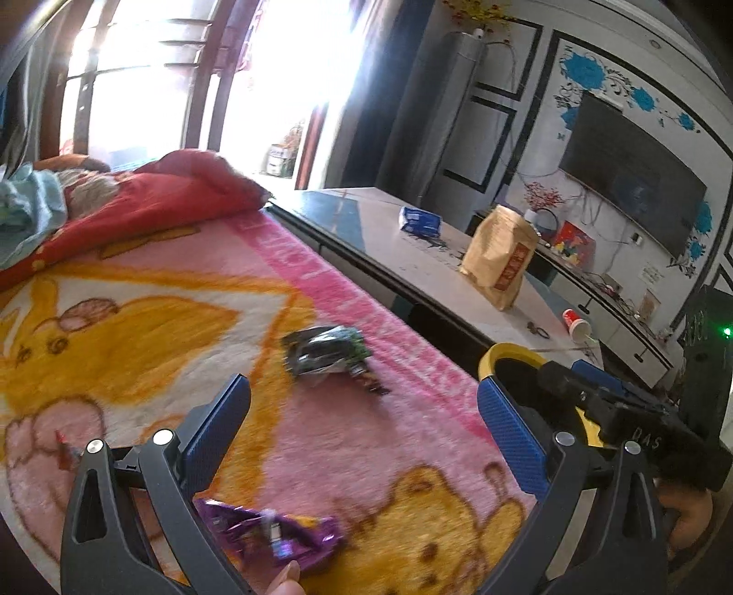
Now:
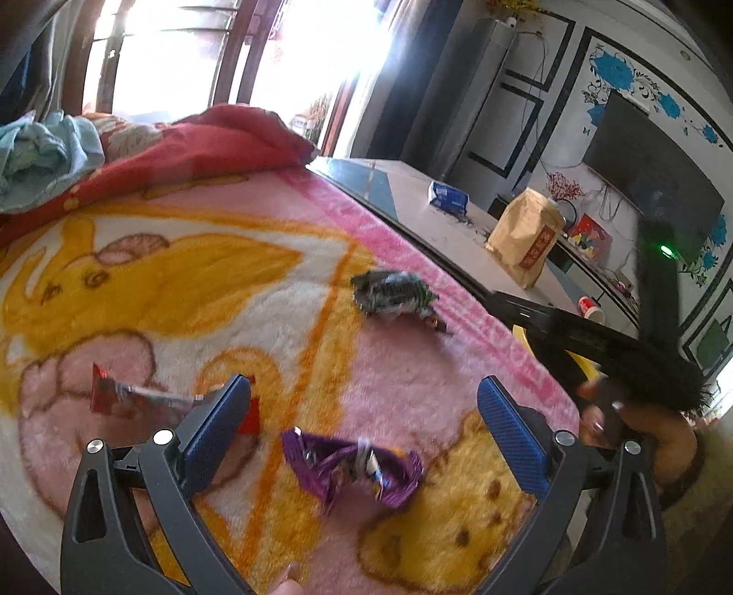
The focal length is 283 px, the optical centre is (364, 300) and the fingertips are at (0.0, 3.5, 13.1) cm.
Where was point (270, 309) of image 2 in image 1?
[203, 375]
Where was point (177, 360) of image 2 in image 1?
[121, 425]
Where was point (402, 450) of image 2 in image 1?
[314, 520]
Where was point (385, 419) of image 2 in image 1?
[306, 485]
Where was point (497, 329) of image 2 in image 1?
[451, 374]
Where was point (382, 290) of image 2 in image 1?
[310, 351]
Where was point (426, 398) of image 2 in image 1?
[354, 462]
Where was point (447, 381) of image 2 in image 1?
[381, 442]
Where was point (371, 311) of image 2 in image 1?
[298, 374]
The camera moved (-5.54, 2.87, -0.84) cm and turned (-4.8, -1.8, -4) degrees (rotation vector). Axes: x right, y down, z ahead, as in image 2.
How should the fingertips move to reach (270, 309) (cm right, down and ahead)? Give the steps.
Same point in image 1: (203, 375)
Lens distortion: too large to triangulate
Estimated depth ≈ 21.2 cm
Right of the camera ≈ -7.3 cm
Down from the camera ≈ 0.7 cm
From the fingertips = (right, down, depth) − fingertips = (-7.3, 0.7, 21.2) − (0.0, 3.5, 13.1) = (-7.3, -2.8, 8.1) cm
Between the fingers? no
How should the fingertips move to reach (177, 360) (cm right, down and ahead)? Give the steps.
Same point in image 1: (121, 425)
Lens distortion: too large to triangulate
Estimated depth ≈ 15.2 cm
Right of the camera ≈ -12.3 cm
Down from the camera ≈ 3.9 cm
From the fingertips = (right, down, depth) − fingertips = (-12.3, 3.9, 15.2) − (0.0, 3.5, 13.1) = (-12.3, 0.4, 2.1) cm
Between the fingers? no
